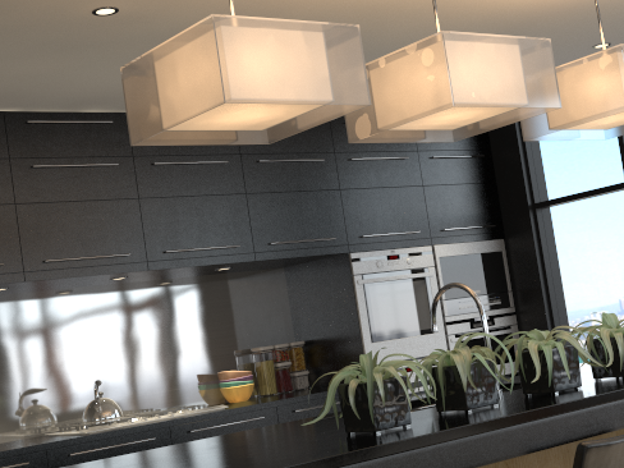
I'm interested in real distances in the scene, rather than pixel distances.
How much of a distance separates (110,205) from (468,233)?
2.70 m

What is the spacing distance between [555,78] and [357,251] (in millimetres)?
3139

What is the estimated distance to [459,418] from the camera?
3301 millimetres

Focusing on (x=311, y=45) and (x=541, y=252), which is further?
(x=541, y=252)

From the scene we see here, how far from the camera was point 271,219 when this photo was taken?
6683 millimetres

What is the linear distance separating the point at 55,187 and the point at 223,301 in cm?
169

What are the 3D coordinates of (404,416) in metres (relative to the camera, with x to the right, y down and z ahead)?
(0.27, 0.53, 3.27)

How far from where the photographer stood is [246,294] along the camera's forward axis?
24.0ft

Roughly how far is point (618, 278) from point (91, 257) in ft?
11.3

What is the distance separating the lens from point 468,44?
12.4ft

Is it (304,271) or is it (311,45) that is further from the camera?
(304,271)

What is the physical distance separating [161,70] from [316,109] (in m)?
0.55

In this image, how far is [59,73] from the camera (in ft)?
17.1

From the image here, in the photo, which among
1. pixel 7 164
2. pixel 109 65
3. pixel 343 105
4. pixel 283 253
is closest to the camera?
pixel 343 105

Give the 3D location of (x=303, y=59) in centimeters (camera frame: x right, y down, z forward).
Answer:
(-2, -51, 333)

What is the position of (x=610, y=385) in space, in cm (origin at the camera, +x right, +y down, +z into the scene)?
(98, 50, 372)

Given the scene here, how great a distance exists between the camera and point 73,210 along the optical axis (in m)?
5.90

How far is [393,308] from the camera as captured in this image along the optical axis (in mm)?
7154

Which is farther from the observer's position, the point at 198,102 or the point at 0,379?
the point at 0,379

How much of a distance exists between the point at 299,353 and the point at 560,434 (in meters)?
4.10

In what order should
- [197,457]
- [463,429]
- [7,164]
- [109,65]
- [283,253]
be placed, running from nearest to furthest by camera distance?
1. [463,429]
2. [197,457]
3. [109,65]
4. [7,164]
5. [283,253]

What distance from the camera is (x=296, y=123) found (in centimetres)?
376

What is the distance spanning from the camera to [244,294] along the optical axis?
24.0 ft
